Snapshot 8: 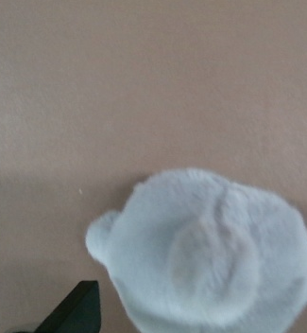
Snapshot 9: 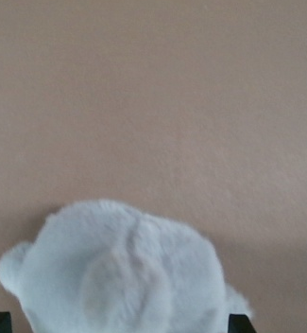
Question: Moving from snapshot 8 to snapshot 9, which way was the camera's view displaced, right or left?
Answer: right

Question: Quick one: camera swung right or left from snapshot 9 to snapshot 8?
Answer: left

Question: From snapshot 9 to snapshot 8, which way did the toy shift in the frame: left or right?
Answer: right

